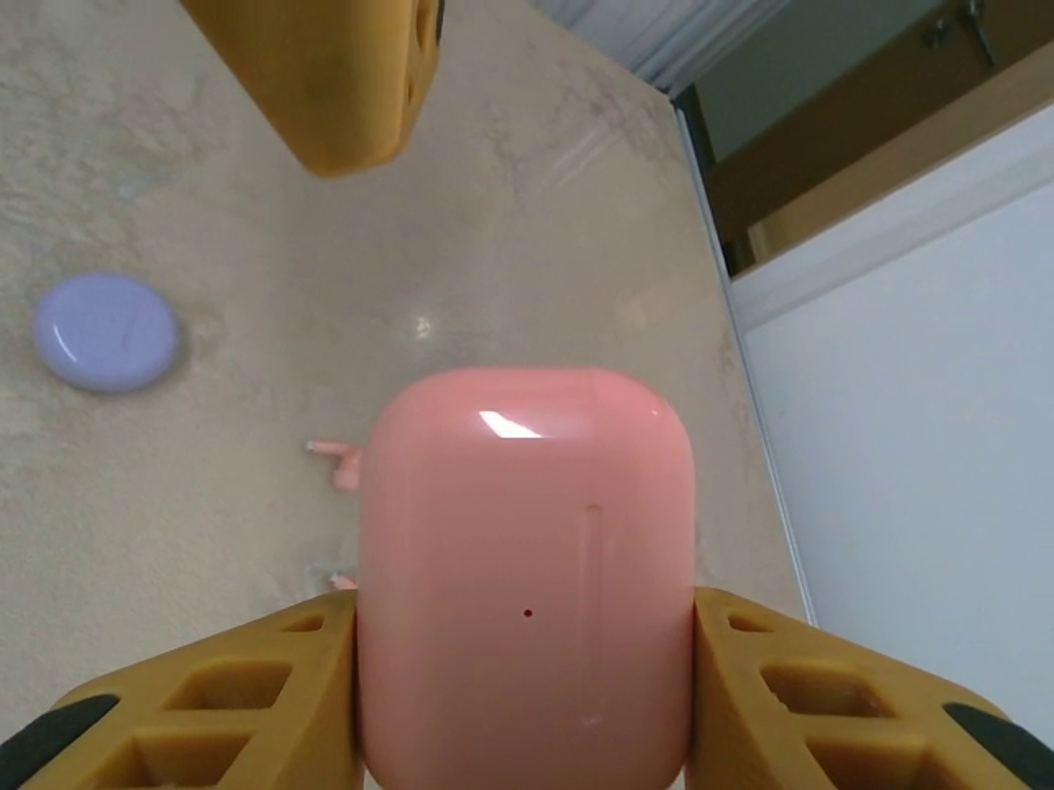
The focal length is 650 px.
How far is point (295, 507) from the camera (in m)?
0.291
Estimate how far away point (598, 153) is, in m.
0.576
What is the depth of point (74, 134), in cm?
28.7
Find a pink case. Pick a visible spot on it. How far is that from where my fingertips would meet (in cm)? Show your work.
Where the fingertips would meet: at (536, 637), depth ≈ 9.4 cm
Pink case: at (529, 534), depth ≈ 7.6 cm
Ahead = object depth - fingertip depth = 7.6 - 9.4 = -1.8 cm
Right of the fingertips ≈ -0.1 cm
Down from the fingertips ≈ -1.9 cm
Straight-line distance = √(ahead² + right² + down²) = √((-1.8)² + (-0.1)² + (-1.9)²) = 2.6 cm
